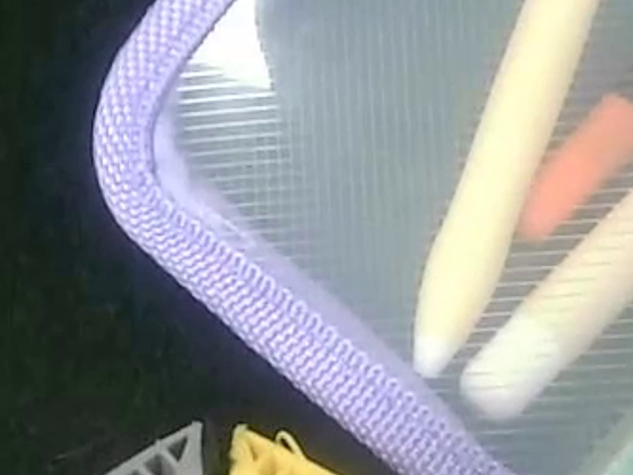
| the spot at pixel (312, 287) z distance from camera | 147 millimetres |
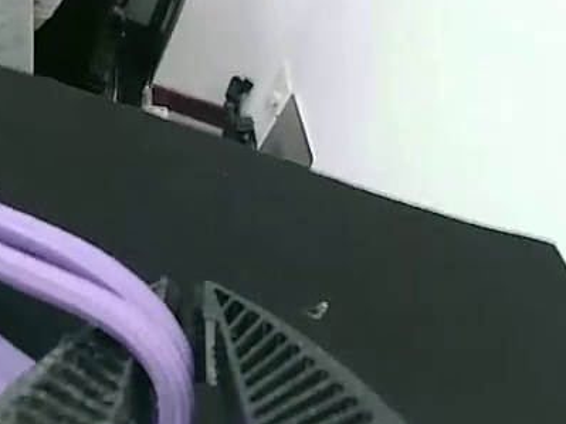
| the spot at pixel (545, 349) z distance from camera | 473 millimetres |
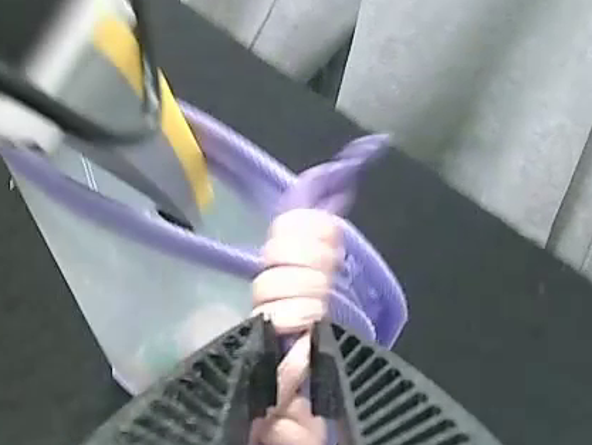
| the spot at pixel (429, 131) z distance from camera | 689 millimetres |
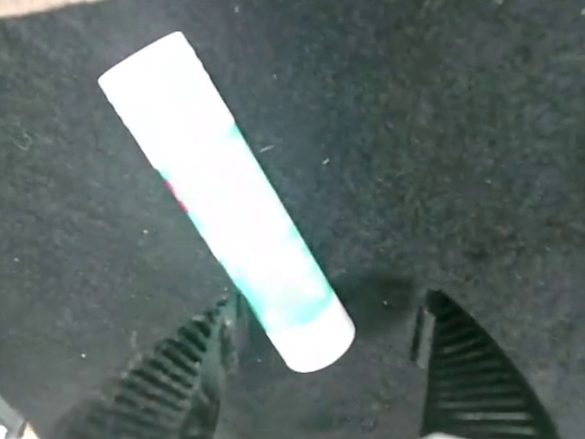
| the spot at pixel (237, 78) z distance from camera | 113 millimetres |
